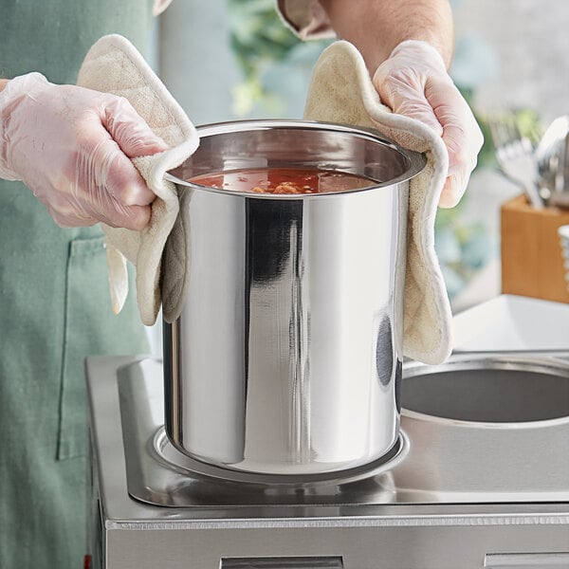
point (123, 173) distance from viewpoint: 100.7cm
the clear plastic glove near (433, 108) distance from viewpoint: 114.3cm
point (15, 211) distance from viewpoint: 141.6cm
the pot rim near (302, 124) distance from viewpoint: 108.6cm
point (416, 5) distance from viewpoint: 142.7cm
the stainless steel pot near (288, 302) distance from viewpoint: 97.0cm
